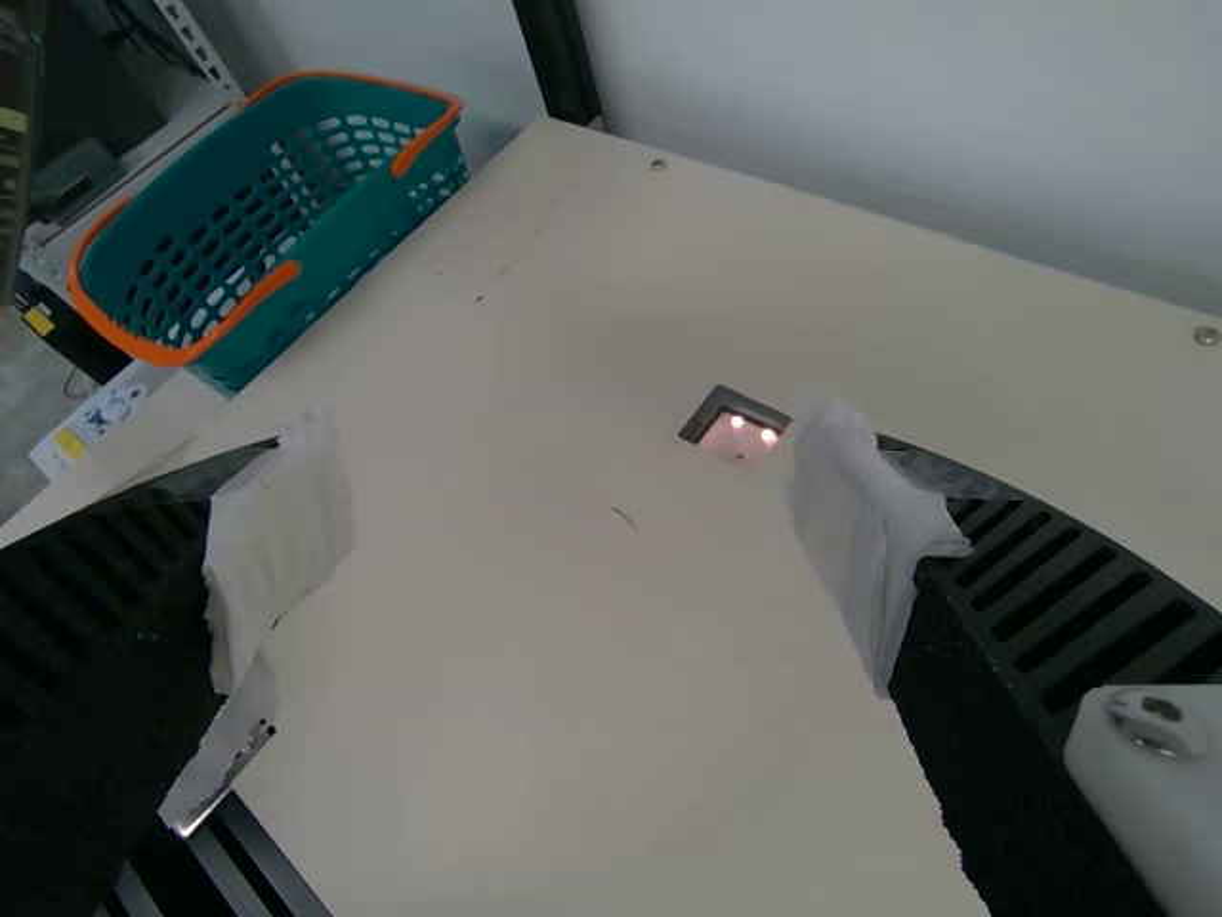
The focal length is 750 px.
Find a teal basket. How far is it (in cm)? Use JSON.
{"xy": [205, 272], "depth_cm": 81.3}
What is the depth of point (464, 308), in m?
0.641
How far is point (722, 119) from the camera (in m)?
0.677
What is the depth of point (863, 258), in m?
0.570
